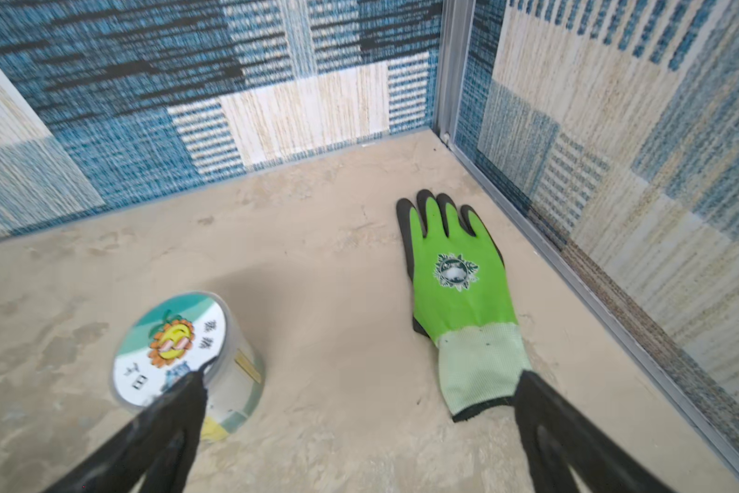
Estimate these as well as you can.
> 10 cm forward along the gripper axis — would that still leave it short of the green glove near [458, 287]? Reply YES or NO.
YES
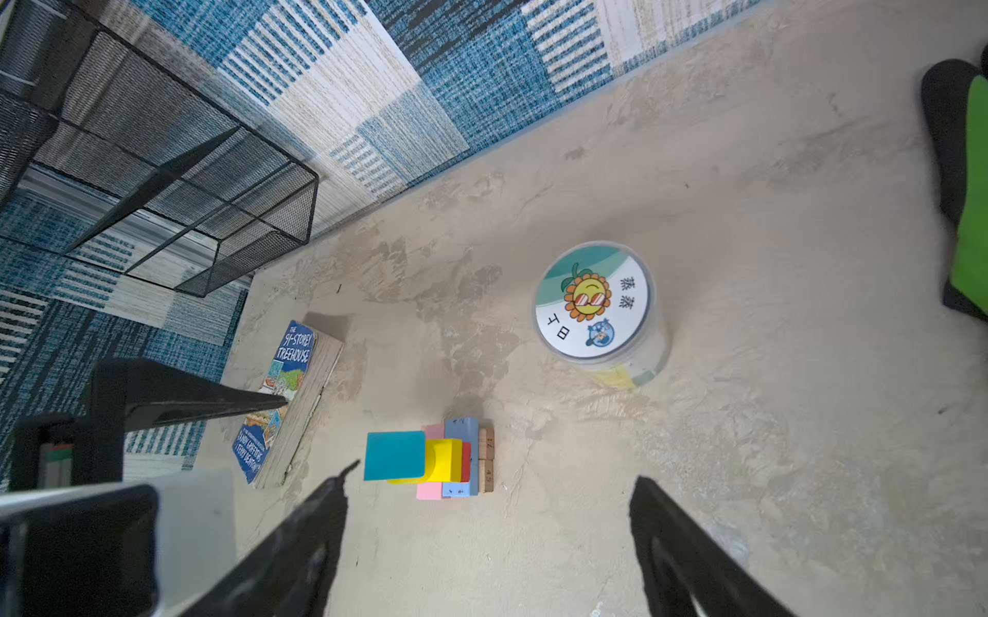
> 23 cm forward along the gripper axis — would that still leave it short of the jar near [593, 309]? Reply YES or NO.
NO
